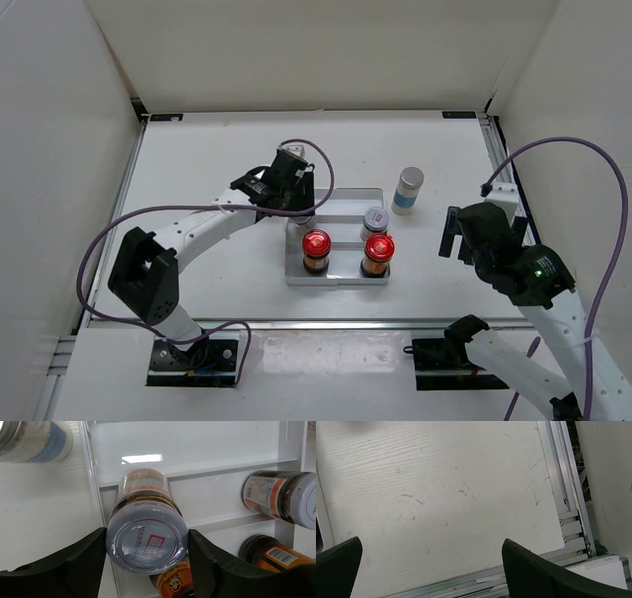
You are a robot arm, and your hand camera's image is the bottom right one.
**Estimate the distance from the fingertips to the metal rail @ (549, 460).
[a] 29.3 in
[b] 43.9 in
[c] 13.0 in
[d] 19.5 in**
c

